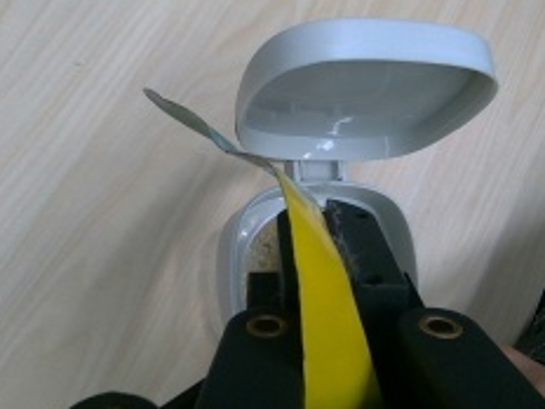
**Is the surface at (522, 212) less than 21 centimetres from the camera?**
No

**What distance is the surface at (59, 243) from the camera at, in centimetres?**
27 centimetres or so.

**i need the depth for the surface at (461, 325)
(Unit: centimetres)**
7 centimetres from the camera.

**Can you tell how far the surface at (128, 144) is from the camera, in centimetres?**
29 centimetres or so.

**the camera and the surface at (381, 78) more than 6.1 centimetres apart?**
Yes

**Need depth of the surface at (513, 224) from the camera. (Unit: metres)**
I'd say 0.33 metres.

